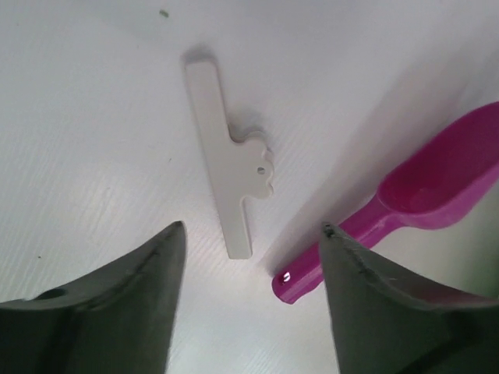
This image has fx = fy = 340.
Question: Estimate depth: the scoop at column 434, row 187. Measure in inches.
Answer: 9.1 in

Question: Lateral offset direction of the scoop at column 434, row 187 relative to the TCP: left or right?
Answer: Right

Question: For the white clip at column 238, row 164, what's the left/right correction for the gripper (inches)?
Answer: Left by 0.4 in

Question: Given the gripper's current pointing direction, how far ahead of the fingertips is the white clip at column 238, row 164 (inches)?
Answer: 3.1 in

